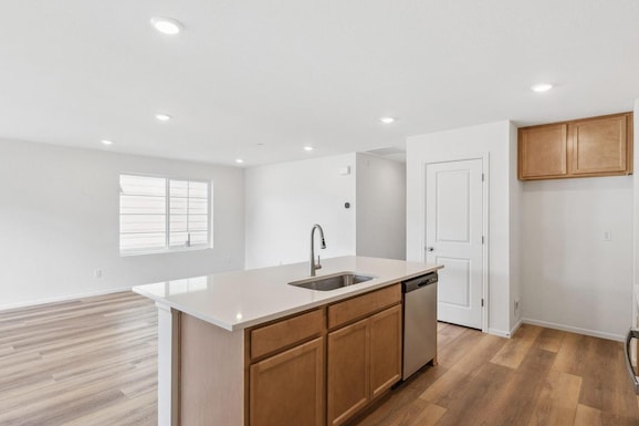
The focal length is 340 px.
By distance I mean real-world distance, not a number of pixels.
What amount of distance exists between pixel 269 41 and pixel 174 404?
2098mm

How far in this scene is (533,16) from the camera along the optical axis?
1.67 m

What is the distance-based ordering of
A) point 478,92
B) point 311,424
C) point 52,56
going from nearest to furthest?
point 311,424
point 52,56
point 478,92

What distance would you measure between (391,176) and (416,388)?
4.26 meters

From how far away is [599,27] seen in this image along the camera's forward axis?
1747mm

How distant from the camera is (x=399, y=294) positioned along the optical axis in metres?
2.52

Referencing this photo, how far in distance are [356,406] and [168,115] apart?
320 cm

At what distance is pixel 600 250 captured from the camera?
11.6ft

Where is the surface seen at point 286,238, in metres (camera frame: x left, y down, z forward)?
(0.63, 0.50, 6.65)

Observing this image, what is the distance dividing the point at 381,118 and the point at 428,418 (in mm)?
2729

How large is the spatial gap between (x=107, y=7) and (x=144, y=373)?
266cm

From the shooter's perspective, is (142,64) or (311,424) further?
(142,64)

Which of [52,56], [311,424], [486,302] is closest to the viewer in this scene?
[311,424]

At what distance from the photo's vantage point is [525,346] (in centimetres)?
333

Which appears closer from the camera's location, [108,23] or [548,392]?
[108,23]

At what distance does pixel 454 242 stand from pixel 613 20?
2641 millimetres

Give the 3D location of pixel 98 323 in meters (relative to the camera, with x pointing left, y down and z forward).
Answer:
(2.64, 1.32, 4.13)

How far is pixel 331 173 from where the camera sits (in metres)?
5.86

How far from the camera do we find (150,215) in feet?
20.5

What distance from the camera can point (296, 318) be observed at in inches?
67.9

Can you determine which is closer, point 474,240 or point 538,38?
point 538,38

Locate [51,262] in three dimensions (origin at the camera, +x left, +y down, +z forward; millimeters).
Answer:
(3973, 737, 5129)

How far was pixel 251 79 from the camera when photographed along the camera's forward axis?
256cm
